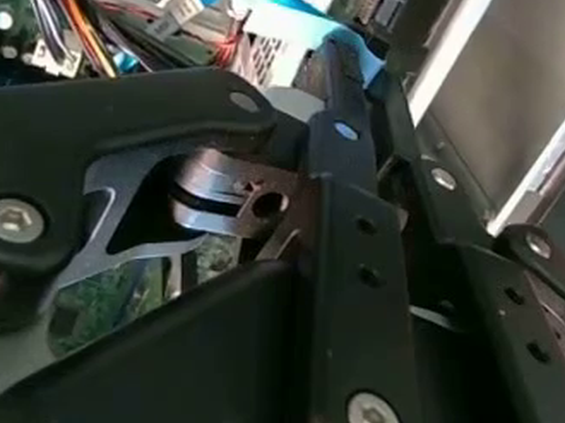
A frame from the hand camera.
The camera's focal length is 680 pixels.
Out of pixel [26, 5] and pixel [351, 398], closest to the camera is pixel [351, 398].
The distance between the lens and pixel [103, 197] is 9.3 centimeters.
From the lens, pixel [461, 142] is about 28.4 centimeters away.
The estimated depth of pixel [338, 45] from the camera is 15.2 centimeters.
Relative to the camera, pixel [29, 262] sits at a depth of 6.9 centimeters.
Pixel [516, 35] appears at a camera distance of 26.3 centimeters.
